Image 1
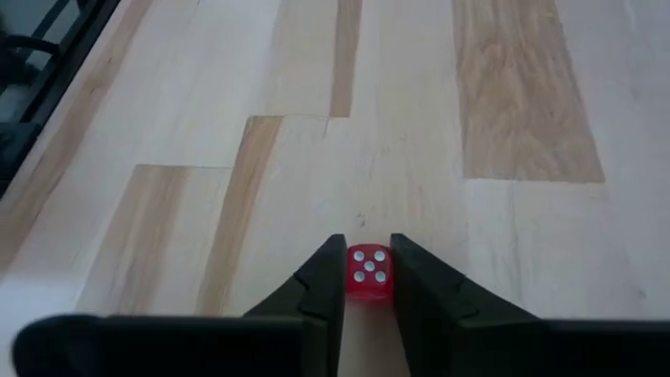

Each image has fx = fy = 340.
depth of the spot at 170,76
The spot at 170,76 appears at a camera distance of 0.156 m.

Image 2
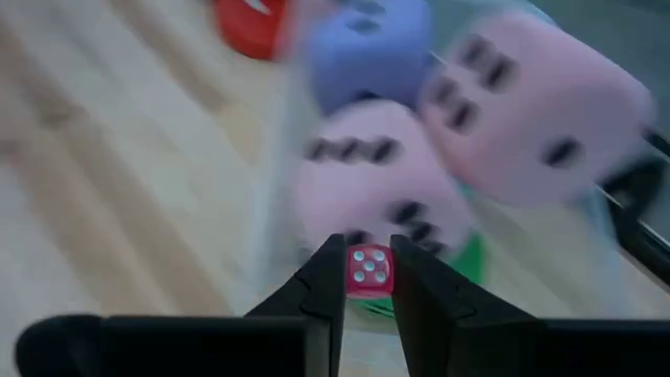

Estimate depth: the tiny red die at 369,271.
The camera's distance to the tiny red die at 369,271 comes out to 0.101 m.

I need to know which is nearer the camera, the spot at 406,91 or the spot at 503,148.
Between the spot at 406,91 and the spot at 503,148, the one closer to the camera is the spot at 503,148.

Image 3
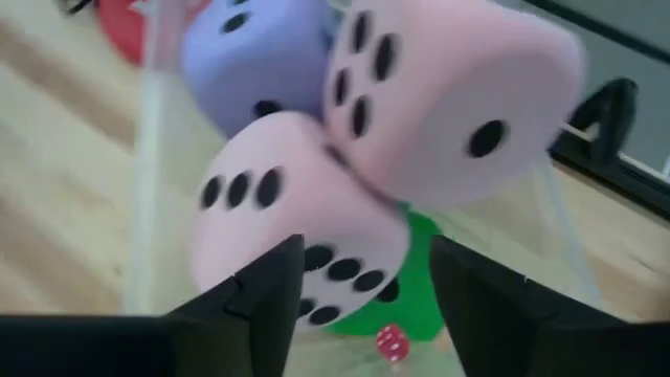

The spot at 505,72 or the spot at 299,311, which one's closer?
For the spot at 299,311 versus the spot at 505,72, closer to the camera is the spot at 505,72.

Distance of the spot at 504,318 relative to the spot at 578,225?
Going straight from the spot at 578,225 to the spot at 504,318 covers 0.301 m.

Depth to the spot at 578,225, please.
The depth of the spot at 578,225 is 0.304 m.

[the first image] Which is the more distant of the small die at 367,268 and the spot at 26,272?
Of the small die at 367,268 and the spot at 26,272, the camera is farther from the spot at 26,272.

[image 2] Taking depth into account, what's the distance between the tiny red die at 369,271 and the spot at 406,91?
The distance from the tiny red die at 369,271 to the spot at 406,91 is 0.150 m.

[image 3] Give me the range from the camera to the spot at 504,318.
The depth of the spot at 504,318 is 0.067 m.

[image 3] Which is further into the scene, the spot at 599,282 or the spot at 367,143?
For the spot at 599,282 versus the spot at 367,143, the deeper object is the spot at 599,282.

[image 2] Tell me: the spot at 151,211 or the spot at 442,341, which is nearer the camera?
Between the spot at 151,211 and the spot at 442,341, the lens is nearest to the spot at 442,341.

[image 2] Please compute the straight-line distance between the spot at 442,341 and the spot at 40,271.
From the spot at 442,341 to the spot at 40,271 it is 0.355 m.

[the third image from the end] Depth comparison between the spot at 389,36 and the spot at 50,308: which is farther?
Of the spot at 389,36 and the spot at 50,308, the camera is farther from the spot at 389,36.

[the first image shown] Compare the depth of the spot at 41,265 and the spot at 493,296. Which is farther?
Depth comparison of the spot at 41,265 and the spot at 493,296: the farther is the spot at 41,265.

